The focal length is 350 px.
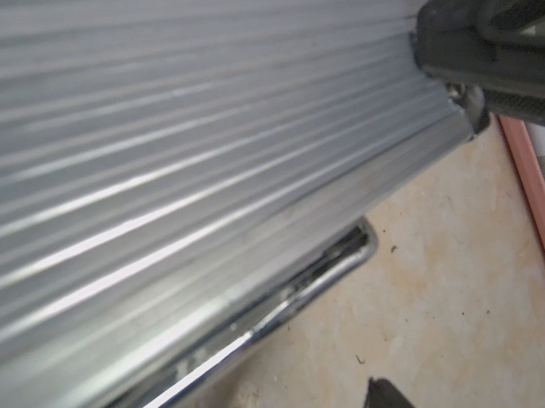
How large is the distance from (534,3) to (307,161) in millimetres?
66

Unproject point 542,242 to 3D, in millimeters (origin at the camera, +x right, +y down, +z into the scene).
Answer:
(193, 25, 272)

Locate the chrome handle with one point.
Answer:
[218, 349]

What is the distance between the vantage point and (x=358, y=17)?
81mm

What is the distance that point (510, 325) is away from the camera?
8.91 inches

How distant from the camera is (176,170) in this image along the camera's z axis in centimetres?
5.5

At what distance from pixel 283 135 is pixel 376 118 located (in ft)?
0.083

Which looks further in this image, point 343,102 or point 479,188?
point 479,188

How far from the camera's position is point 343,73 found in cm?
7.5

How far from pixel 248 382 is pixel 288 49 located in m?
0.097

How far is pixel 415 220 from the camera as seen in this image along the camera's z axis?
18.5cm

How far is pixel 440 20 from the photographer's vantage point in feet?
0.263

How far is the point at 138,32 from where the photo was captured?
54mm

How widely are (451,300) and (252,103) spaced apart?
0.173m

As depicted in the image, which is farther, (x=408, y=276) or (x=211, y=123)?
(x=408, y=276)

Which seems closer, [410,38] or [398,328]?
[410,38]

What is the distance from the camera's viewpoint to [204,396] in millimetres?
106

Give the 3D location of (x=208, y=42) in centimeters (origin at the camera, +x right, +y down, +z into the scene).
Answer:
(-1.2, -2.7, 6.0)
